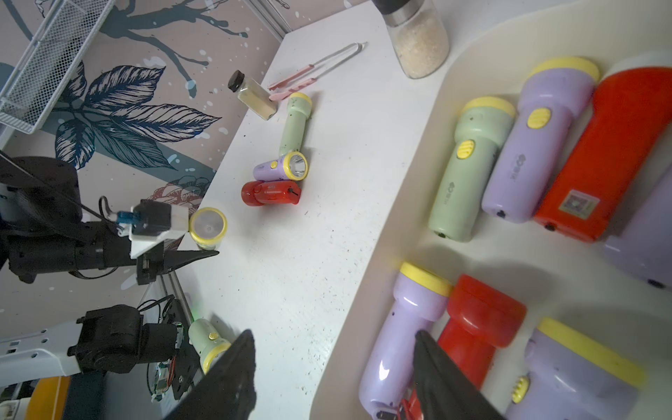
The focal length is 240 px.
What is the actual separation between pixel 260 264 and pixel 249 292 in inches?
1.85

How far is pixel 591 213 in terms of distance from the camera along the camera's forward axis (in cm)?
15.5

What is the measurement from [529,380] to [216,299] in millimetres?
472

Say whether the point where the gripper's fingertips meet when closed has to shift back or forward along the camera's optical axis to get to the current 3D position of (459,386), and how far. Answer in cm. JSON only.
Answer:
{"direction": "back", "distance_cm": 2.9}

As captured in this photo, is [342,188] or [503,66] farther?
[342,188]

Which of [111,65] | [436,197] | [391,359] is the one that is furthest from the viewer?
[111,65]

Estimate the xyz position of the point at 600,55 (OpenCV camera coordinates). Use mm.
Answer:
(196, -105, 173)

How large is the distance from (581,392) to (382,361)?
121mm

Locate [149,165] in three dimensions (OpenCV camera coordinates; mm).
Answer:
(-492, -105, 627)

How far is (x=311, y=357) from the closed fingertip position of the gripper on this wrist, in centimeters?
22.5

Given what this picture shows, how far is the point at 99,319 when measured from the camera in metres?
0.388

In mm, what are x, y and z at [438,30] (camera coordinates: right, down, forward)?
(125, -198, 283)

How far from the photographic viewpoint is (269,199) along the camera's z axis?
0.406 m

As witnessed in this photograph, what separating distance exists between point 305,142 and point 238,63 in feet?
1.451

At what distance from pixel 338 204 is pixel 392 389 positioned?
8.25 inches

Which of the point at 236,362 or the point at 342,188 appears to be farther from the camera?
the point at 342,188

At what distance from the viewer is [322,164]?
0.393m

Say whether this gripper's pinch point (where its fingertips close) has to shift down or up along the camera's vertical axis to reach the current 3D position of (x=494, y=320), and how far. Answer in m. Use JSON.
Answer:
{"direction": "down", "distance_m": 0.020}

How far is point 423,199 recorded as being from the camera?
0.725ft

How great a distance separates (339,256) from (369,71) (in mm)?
293

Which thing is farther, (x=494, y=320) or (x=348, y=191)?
(x=348, y=191)

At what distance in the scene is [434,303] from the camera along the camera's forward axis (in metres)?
0.189

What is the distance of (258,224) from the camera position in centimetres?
45.2

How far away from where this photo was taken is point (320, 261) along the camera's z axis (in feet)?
1.069

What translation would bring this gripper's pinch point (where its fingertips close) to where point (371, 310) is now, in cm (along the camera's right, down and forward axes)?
(3.2, 3.3, 11.0)

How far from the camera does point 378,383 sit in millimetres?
195

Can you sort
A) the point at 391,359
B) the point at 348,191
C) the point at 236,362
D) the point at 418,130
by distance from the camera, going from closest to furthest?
the point at 236,362
the point at 391,359
the point at 418,130
the point at 348,191
